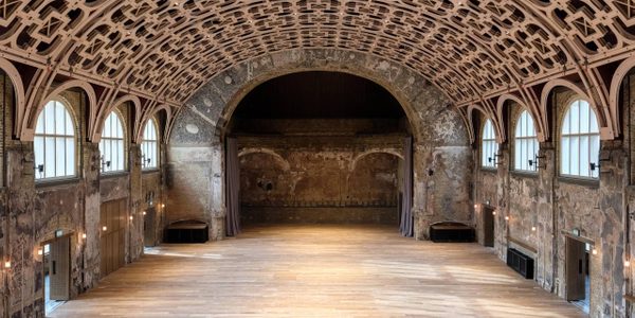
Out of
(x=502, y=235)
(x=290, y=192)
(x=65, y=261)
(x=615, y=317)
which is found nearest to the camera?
(x=615, y=317)

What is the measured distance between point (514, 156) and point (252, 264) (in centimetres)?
1089

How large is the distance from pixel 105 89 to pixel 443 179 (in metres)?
15.5

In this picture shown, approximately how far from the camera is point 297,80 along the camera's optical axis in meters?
30.0

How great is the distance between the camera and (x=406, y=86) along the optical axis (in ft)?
79.3

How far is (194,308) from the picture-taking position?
14461 mm

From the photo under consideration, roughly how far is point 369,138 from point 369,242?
6809mm

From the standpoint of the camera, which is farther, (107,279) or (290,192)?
(290,192)

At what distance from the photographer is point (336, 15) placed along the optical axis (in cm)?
1814

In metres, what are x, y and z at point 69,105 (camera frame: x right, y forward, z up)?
(-7.53, 15.91, 1.62)

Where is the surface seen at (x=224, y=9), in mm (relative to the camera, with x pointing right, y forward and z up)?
(-2841, 16094, 4595)

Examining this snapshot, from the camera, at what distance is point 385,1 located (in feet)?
52.2

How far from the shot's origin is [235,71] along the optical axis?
24250mm

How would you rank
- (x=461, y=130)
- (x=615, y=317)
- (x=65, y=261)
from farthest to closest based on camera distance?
(x=461, y=130)
(x=65, y=261)
(x=615, y=317)

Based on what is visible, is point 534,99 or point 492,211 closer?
point 534,99

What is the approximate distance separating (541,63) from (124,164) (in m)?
15.3

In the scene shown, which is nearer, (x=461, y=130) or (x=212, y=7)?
(x=212, y=7)

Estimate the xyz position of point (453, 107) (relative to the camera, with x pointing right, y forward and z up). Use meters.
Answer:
(6.36, 24.53, 2.40)

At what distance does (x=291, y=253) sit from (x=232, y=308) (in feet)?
25.1

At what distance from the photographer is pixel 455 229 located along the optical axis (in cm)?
2438

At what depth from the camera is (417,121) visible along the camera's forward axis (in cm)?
2475

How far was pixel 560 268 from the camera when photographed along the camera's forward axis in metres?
15.7

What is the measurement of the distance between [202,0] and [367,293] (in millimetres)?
9817
